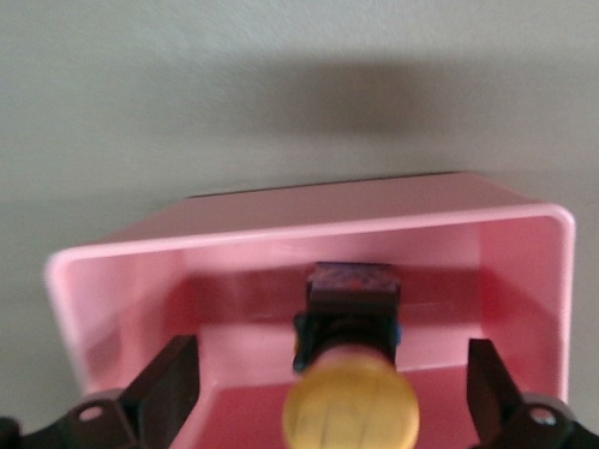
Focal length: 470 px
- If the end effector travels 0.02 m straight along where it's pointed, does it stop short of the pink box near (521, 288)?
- No.
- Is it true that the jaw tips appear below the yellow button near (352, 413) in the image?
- No.
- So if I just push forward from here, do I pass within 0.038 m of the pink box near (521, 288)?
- No.
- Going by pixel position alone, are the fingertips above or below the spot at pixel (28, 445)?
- Above.
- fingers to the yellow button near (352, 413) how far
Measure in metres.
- 0.038 m.
